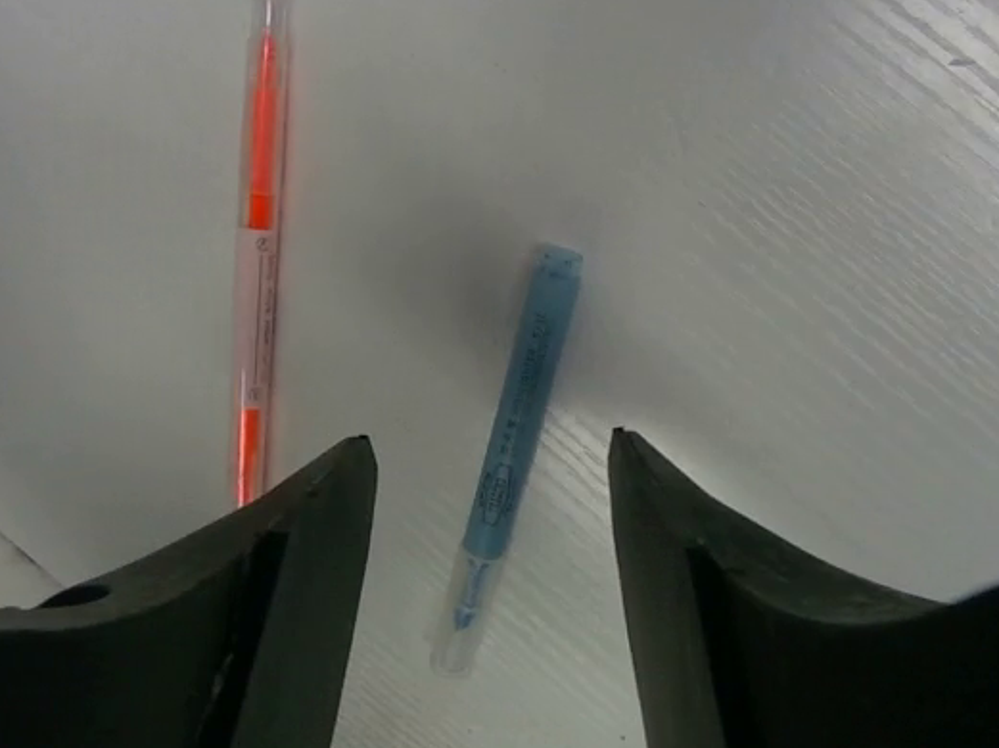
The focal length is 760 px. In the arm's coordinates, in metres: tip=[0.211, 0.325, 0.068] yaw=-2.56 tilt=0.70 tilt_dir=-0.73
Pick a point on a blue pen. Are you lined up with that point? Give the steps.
Blue pen: at (509, 453)
Spot straight below the gripper: (531, 397)
Gap right in the picture ≈ -0.006 m
Gap up in the picture ≈ -0.014 m
Picture right, in the arm's axes = (cos(yaw), sin(yaw)) = (cos(-2.56), sin(-2.56)) = (-0.836, -0.549)
Picture up, in the arm's axes = (-sin(yaw), cos(yaw)) = (0.549, -0.836)
Move = gap right × picture right + gap up × picture up = -0.006 × (-0.836, -0.549) + (-0.014) × (0.549, -0.836) = (-0.003, 0.015) m
Goal = tip + move = (0.211, 0.325) + (-0.003, 0.015) = (0.208, 0.340) m
Length of the move = √((-0.003)² + 0.015²) = 0.015 m
Lined up (within 0.02 m)? 0.015 < 0.02, so yes
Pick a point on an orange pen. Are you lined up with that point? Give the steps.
Orange pen: at (254, 250)
Spot straight below the gripper: (531, 397)
Gap right in the picture ≈ -0.070 m
Gap up in the picture ≈ 0.037 m
Picture right, in the arm's axes = (cos(yaw), sin(yaw)) = (cos(-2.56), sin(-2.56)) = (-0.836, -0.549)
Picture up, in the arm's axes = (-sin(yaw), cos(yaw)) = (0.549, -0.836)
Move = gap right × picture right + gap up × picture up = -0.070 × (-0.836, -0.549) + 0.037 × (0.549, -0.836) = (0.079, 0.007) m
Goal = tip + move = (0.211, 0.325) + (0.079, 0.007) = (0.290, 0.332) m
Length of the move = √(0.079² + 0.007²) = 0.079 m
Lined up (within 0.02 m)? 0.079 ≥ 0.02, so no
